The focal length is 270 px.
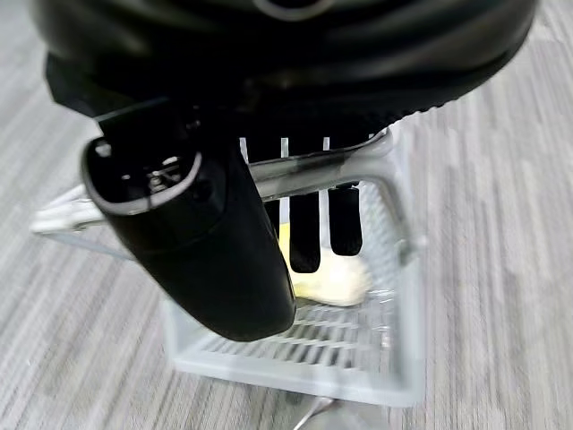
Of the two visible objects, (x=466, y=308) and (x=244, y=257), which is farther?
(x=466, y=308)

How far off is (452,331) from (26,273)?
3.563 feet

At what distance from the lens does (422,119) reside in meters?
0.827

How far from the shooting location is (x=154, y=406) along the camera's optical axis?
22.08 inches

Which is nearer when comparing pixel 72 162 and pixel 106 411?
pixel 106 411

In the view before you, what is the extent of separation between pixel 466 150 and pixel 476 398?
1.994 feet

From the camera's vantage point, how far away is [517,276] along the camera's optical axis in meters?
0.592

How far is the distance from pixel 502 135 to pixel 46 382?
52.30 inches

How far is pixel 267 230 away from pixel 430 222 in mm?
705

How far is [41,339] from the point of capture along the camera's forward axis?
656mm

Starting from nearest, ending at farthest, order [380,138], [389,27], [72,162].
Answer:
1. [389,27]
2. [380,138]
3. [72,162]

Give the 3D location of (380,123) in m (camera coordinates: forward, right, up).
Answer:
(0.062, 0.022, 0.023)

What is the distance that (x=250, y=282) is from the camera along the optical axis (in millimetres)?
68

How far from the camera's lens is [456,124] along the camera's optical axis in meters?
0.807

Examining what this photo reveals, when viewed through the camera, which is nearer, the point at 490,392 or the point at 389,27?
the point at 389,27

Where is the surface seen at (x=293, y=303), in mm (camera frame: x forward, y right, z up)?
(90, 2, -27)

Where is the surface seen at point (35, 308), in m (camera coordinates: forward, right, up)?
(0.695, -0.651, -0.220)

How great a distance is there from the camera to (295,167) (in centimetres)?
9.5

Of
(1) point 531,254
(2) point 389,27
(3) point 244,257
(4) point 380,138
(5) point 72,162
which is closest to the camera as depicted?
(2) point 389,27

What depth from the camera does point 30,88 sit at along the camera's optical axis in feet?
3.822

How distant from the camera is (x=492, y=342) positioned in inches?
21.23

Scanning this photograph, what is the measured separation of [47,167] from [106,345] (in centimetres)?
69.4

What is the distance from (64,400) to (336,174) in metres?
0.811
